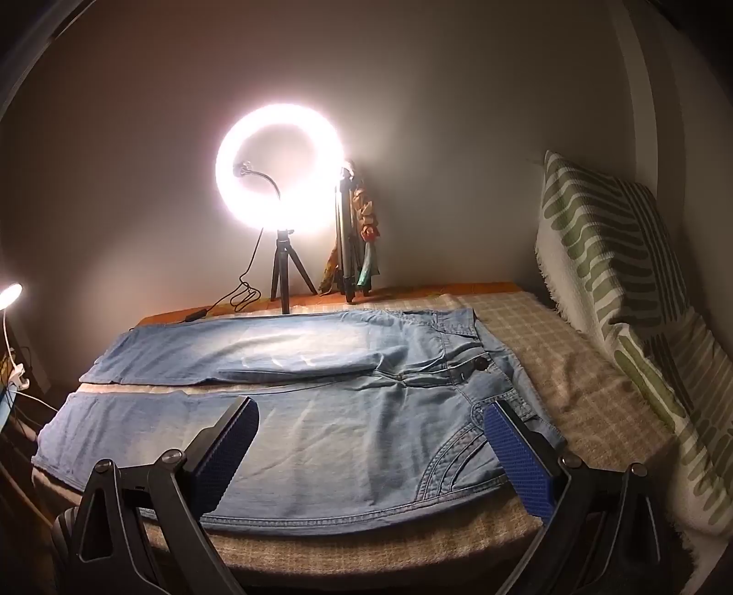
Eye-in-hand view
<question>I want to know how far the point at (x=365, y=100) is from the camera.
1. 24.0 centimeters
2. 51.9 centimeters</question>
<answer>2. 51.9 centimeters</answer>
<question>between the point at (x=319, y=279) and the green patterned pillow located at (x=609, y=284) which is further from camera
1. the point at (x=319, y=279)
2. the green patterned pillow located at (x=609, y=284)</question>
<answer>1. the point at (x=319, y=279)</answer>
<question>Depth of the waist button located at (x=480, y=363) from the viewer?
1. 172.9 centimeters
2. 105.7 centimeters
3. 39.5 centimeters
4. 64.6 centimeters</question>
<answer>3. 39.5 centimeters</answer>
<question>Estimate the distance between the camera and the point at (x=438, y=321).
1. 35.5 centimeters
2. 54.2 centimeters
3. 82.7 centimeters</question>
<answer>2. 54.2 centimeters</answer>
<question>Does the camera see the point at (x=407, y=392) from a shorter distance than the point at (x=446, y=236)?
1. No
2. Yes</question>
<answer>2. Yes</answer>
<question>What's the length of the vector from the point at (x=365, y=100) to the waist button located at (x=480, y=363)?
1. 33.2 centimeters
2. 60.9 centimeters</question>
<answer>2. 60.9 centimeters</answer>
<question>Can you tell how far the point at (x=465, y=437) is from the camera?
1. 17.5 centimeters
2. 79.7 centimeters
3. 48.1 centimeters
4. 29.0 centimeters</question>
<answer>4. 29.0 centimeters</answer>
<question>Depth of the point at (x=542, y=255) from the viewer?
1. 41.2 centimeters
2. 63.7 centimeters</question>
<answer>2. 63.7 centimeters</answer>
